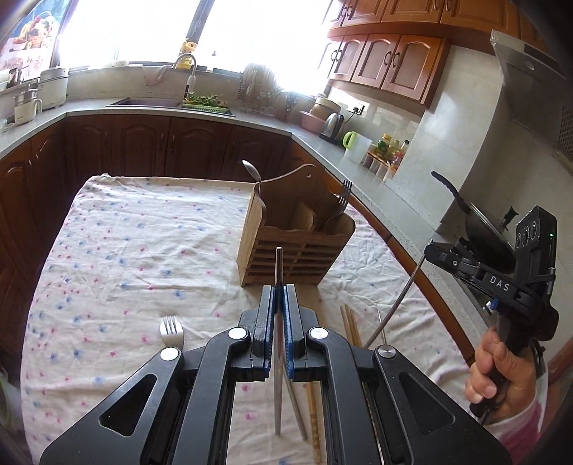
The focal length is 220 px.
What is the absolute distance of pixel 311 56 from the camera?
4.829ft

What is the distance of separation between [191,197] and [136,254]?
0.680 ft

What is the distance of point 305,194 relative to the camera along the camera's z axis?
0.324 m

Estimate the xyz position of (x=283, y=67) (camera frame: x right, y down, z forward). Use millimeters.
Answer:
(65, -1464, 1527)

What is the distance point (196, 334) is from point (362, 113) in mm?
1754

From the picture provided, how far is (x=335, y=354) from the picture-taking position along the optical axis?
2.46 inches

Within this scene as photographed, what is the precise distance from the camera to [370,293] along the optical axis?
40.9cm

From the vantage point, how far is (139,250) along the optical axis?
0.311 meters

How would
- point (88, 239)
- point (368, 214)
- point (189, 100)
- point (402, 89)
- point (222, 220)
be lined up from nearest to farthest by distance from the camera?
point (88, 239)
point (222, 220)
point (368, 214)
point (402, 89)
point (189, 100)

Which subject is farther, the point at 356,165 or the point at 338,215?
the point at 356,165

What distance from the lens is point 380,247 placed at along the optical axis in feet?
1.848

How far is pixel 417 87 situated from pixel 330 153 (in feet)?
1.987

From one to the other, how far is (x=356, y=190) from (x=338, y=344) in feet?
2.516

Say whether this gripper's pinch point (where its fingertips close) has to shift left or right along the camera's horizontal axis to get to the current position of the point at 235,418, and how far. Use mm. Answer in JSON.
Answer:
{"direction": "left", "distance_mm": 44}

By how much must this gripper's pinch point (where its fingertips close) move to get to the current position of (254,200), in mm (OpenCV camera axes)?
(-27, -80, 160)

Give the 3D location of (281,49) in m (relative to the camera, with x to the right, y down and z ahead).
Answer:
(0.049, -1.606, 1.410)

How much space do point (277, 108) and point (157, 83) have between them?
3.127ft

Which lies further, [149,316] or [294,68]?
[294,68]

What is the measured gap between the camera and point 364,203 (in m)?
0.730

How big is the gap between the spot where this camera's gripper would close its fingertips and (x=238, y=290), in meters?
0.206

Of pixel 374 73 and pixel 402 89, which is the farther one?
pixel 374 73

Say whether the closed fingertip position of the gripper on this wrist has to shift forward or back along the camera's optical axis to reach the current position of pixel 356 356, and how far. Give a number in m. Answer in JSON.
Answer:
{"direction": "back", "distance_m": 0.065}

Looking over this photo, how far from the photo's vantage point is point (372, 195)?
742 millimetres

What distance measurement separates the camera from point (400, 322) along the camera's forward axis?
1.195 ft

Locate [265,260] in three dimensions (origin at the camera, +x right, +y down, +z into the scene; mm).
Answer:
(-14, 36, 307)

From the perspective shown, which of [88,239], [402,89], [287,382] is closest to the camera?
[287,382]

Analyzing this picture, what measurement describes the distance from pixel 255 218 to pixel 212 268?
4.75 inches
